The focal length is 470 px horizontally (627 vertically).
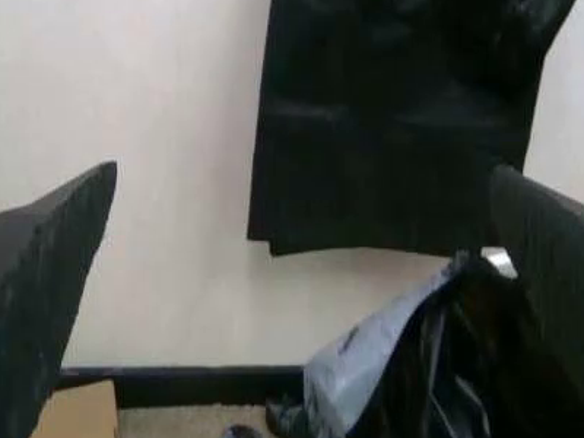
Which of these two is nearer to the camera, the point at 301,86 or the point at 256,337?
the point at 301,86

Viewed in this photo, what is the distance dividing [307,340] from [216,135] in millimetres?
269

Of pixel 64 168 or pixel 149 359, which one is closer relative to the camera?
pixel 64 168

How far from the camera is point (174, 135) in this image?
0.57 meters

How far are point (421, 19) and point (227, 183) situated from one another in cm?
27.1

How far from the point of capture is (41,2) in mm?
495

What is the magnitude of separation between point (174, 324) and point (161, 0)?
32.8 centimetres

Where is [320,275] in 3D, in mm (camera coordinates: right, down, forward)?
(38, 57, 666)

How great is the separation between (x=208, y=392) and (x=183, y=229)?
202 mm

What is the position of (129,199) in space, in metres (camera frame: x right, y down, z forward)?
(-0.206, -0.019, 0.586)

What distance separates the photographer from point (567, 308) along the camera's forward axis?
0.10m

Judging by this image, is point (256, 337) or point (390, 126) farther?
point (256, 337)

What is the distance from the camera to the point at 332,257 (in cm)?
65.9

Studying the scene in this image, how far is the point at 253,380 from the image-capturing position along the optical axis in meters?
0.71

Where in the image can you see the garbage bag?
(441, 387)

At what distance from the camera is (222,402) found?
711 mm

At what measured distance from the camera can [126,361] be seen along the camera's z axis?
66.7 centimetres

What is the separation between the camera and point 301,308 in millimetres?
681
